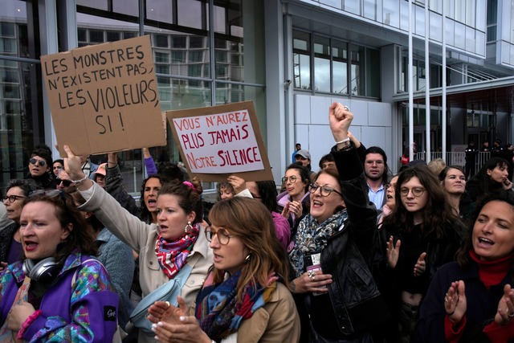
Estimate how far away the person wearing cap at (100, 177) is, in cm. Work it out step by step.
Endpoints: (105, 162), (103, 188)
True size ≈ 27.1 cm
Apparent size = sqrt((105 - 103)^2 + (188 - 162)^2) = 26 px
Focal length ≈ 420 px
Depth = focal length * true size / apparent size = 420 * 27.1 / 26 = 437.8 cm
